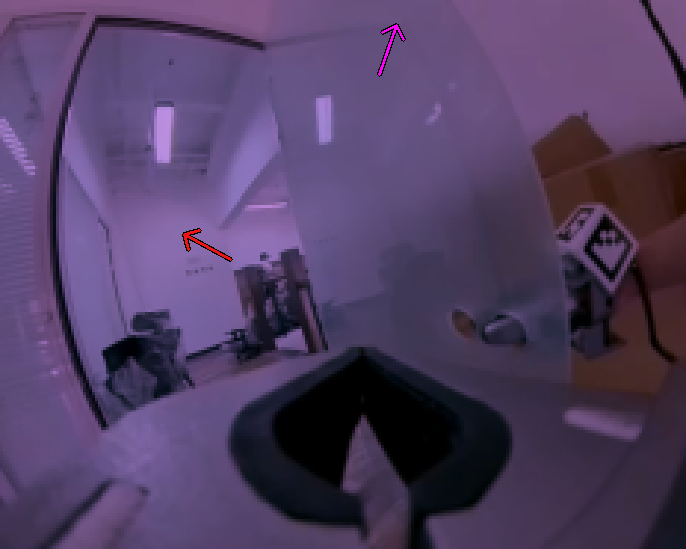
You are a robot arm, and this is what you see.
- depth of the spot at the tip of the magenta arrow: 177 millimeters
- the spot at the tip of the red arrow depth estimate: 3310 millimeters
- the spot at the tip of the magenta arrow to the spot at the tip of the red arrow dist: 4122 millimeters
